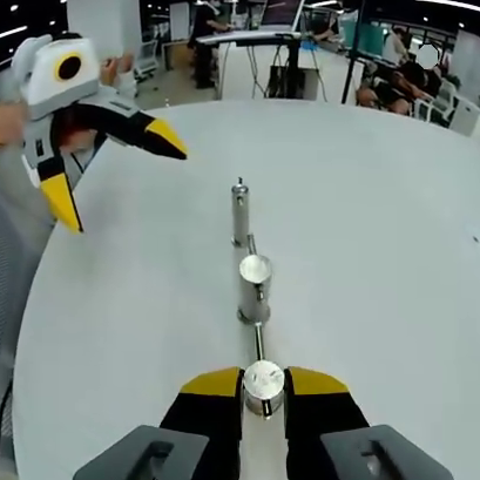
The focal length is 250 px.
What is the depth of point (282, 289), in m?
0.208
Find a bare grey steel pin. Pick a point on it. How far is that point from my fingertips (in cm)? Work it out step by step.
Where the fingertips would meet: pixel (258, 371), depth ≈ 12.5 cm
Bare grey steel pin: pixel (255, 268), depth ≈ 14.2 cm
Ahead = object depth - fingertip depth = 14.2 - 12.5 = 1.7 cm
Right of the fingertips ≈ -0.2 cm
Down from the fingertips ≈ -5.6 cm
Distance = √(ahead² + right² + down²) = √(1.7² + (-0.2)² + (-5.6)²) = 5.9 cm
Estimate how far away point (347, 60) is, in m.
1.427
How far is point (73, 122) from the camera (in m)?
0.167
